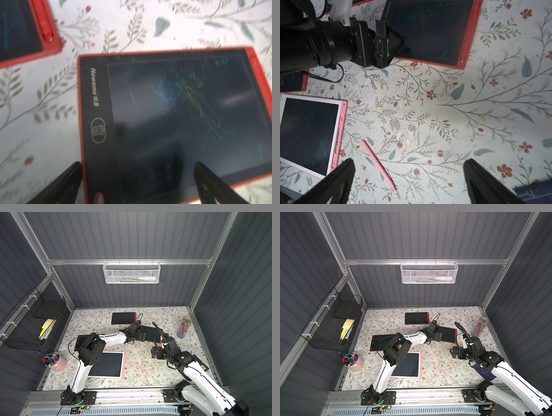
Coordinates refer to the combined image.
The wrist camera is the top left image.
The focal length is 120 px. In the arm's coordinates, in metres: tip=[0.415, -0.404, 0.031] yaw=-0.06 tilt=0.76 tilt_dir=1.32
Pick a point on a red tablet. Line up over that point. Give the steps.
Red tablet: at (177, 115)
Where the gripper would land: (136, 164)
Error right in the picture ~ 0.044 m
Error up in the picture ~ 0.042 m
Picture right, in the arm's axes = (cos(yaw), sin(yaw)) = (cos(-0.06), sin(-0.06)) = (0.998, -0.060)
Picture up, in the arm's axes = (-sin(yaw), cos(yaw)) = (0.060, 0.998)
Move = error right * picture right + error up * picture up = 0.044 * (0.998, -0.060) + 0.042 * (0.060, 0.998) = (0.046, 0.039) m
Goal = tip + move = (0.415, -0.404) + (0.046, 0.039) = (0.461, -0.365) m
Distance to move = sqrt(0.046**2 + 0.039**2) = 0.060 m
Lined up before moving (within 0.02 m)? 0.060 >= 0.02, so no
